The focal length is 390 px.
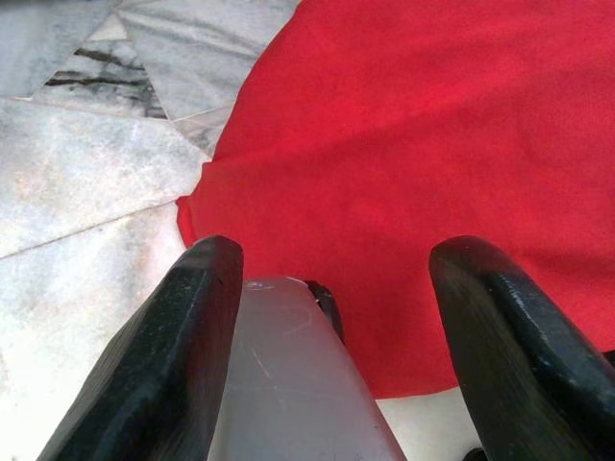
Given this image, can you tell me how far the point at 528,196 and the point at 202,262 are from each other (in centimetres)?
21.5

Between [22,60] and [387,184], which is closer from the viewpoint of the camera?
[387,184]

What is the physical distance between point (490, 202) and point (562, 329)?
19.5 centimetres

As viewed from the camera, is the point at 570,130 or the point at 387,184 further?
the point at 387,184

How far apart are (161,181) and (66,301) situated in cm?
20.6

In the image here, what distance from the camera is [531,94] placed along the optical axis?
0.219 meters

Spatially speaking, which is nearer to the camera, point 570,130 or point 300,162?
point 570,130

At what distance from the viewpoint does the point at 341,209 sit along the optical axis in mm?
311

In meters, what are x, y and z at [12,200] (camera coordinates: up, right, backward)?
(0.046, -0.415, -0.540)

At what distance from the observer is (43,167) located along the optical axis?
566mm

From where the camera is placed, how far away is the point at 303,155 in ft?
1.076

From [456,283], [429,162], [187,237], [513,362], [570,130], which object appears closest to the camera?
[513,362]

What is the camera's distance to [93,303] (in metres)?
0.501

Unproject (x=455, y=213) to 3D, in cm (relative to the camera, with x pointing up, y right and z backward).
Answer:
(1.2, 9.5, -25.2)

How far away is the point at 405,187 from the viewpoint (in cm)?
27.1

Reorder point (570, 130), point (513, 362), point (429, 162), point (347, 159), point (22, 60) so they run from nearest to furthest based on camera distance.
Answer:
point (513, 362), point (570, 130), point (429, 162), point (347, 159), point (22, 60)

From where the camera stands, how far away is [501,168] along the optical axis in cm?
23.3

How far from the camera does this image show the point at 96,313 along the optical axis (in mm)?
496

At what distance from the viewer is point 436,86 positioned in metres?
0.244

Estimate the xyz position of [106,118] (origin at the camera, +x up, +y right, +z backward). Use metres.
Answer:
(0.181, -0.321, -0.611)

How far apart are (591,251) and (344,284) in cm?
16.9

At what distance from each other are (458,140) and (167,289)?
0.221m

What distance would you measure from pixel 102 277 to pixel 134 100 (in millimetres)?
298
